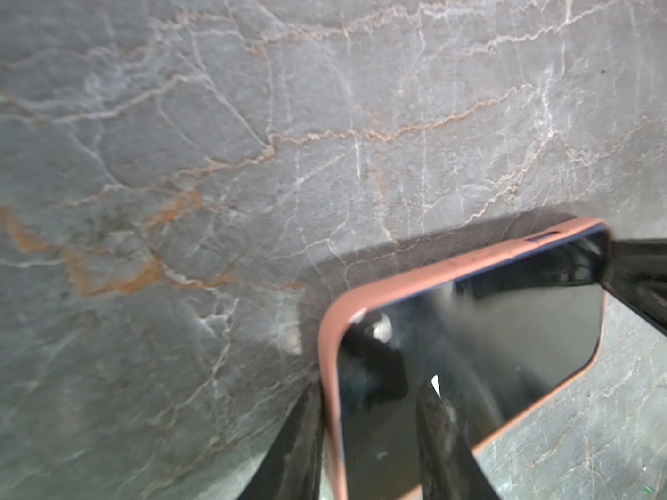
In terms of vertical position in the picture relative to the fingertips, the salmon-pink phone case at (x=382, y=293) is further up.
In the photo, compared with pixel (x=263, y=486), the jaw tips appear higher.
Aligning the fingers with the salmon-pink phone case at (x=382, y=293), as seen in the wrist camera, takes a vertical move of 2.4 centimeters up.
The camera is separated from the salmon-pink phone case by 9.7 centimeters.
